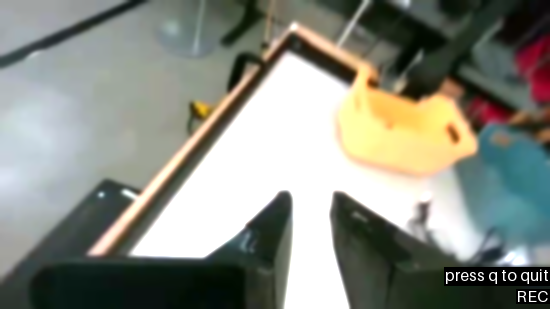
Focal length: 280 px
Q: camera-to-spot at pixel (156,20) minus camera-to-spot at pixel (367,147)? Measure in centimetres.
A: It's 139.1 cm deeper.
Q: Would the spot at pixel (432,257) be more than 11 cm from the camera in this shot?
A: No
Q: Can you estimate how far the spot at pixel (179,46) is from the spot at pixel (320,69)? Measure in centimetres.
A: The distance is about 147.6 cm.
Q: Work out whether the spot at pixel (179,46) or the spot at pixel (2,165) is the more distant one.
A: The farther one is the spot at pixel (179,46).
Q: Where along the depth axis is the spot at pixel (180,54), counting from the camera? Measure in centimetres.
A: Close to 183.6 cm.
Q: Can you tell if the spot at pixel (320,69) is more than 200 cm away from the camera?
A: No
